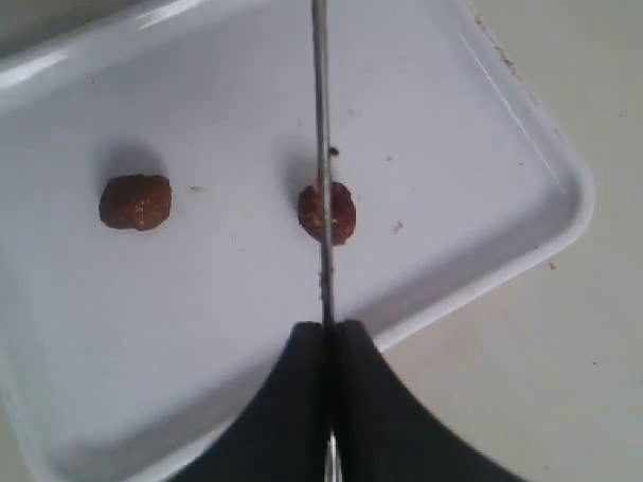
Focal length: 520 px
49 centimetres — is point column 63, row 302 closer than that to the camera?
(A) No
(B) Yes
(B)

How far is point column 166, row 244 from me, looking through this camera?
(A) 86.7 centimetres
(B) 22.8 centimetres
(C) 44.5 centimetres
(B)

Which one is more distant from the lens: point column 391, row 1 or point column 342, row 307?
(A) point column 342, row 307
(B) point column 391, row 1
(B)

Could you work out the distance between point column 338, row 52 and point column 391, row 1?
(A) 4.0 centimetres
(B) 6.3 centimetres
(A)

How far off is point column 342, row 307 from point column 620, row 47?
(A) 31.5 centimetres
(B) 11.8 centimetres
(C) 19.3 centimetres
(C)

